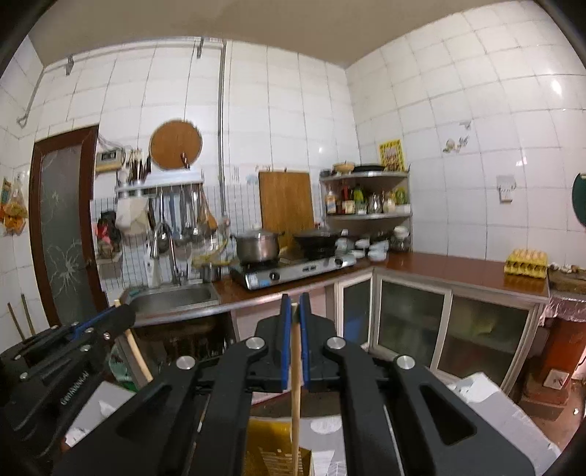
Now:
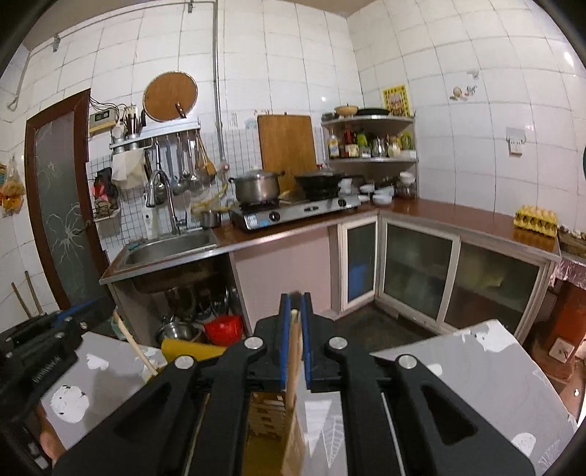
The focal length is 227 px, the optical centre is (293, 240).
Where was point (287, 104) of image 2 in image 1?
[287, 159]
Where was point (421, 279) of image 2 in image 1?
[414, 331]
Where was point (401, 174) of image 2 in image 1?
[396, 229]
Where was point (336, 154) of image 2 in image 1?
[333, 211]
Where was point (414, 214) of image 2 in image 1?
[408, 269]
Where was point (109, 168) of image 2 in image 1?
[113, 212]
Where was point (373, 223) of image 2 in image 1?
[368, 280]
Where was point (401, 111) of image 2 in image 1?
[396, 165]
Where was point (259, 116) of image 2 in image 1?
[260, 172]
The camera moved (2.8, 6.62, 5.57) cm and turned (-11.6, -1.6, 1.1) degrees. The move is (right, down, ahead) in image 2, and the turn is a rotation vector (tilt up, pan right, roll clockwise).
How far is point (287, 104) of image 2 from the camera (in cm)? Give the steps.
Same point in image 1: (287, 159)
Lens distortion: too large to triangulate
Depth ≈ 148.1 cm
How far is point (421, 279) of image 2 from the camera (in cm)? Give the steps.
Same point in image 1: (414, 331)
Lens distortion: too large to triangulate
Depth ≈ 117.4 cm
